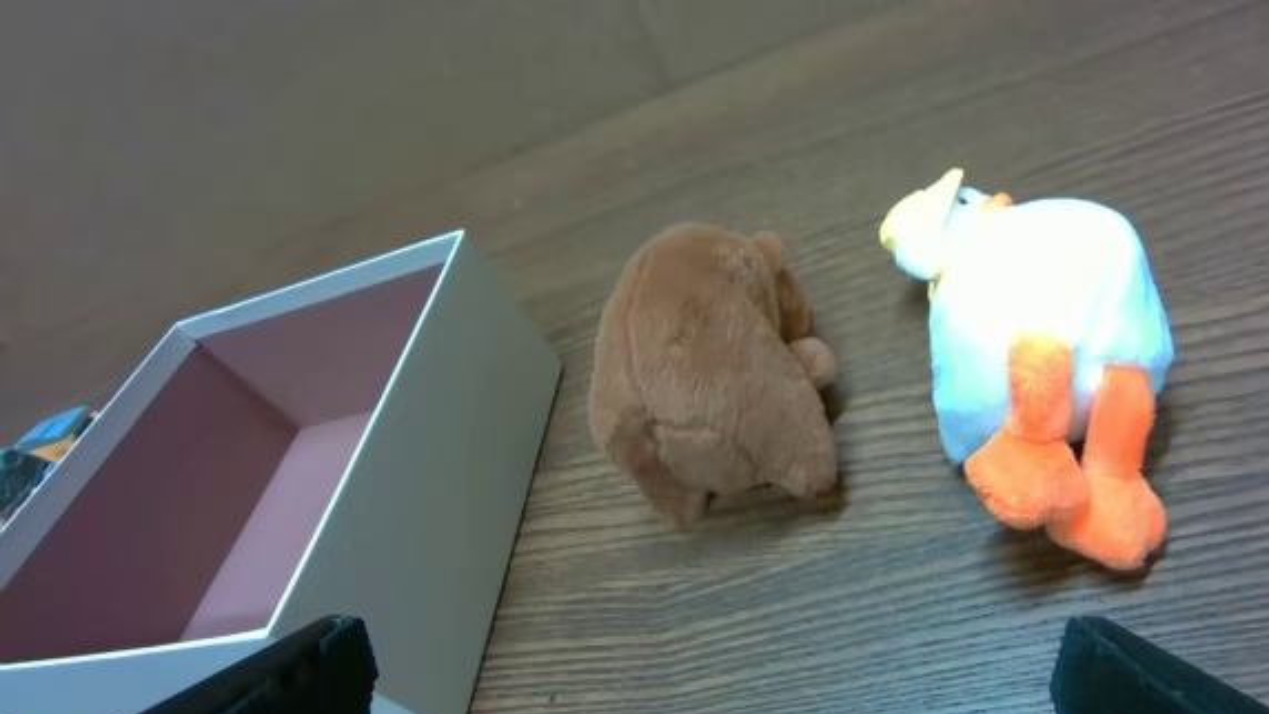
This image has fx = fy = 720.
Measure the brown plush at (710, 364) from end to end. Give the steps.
True span ~ 9.6 cm
Endpoints: (707, 226), (713, 492)
Apparent span = sqrt((713 - 707)**2 + (492 - 226)**2) = 266 px
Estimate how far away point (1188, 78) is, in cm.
35.2
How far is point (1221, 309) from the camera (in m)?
0.26
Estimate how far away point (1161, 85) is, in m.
0.36
